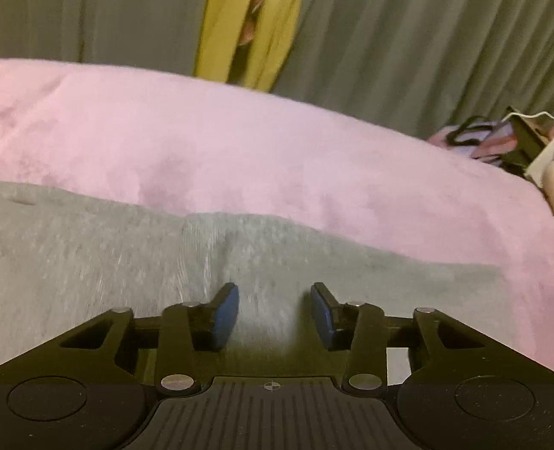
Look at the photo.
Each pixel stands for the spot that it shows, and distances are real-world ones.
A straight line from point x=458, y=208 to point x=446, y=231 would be 6.4 cm long.
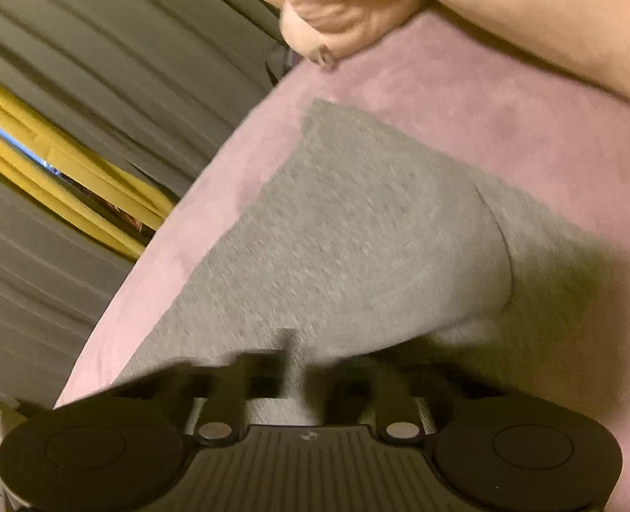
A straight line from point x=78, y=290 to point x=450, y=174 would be 141.3 cm long.
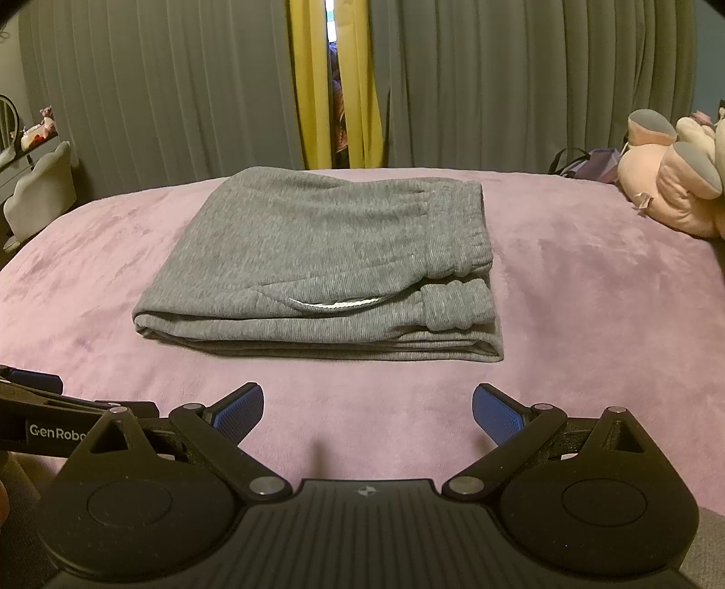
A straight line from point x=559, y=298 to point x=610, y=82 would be 123.3 cm long.
